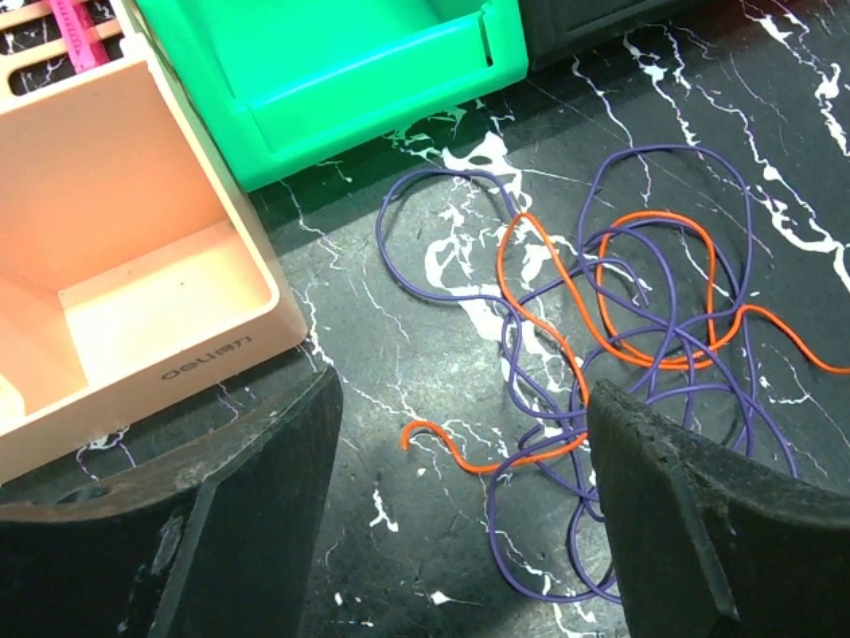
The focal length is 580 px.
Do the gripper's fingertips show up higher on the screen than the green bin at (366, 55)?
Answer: No.
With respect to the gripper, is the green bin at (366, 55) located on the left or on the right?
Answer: Left.
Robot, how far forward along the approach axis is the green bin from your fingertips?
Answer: 12.5 centimeters.
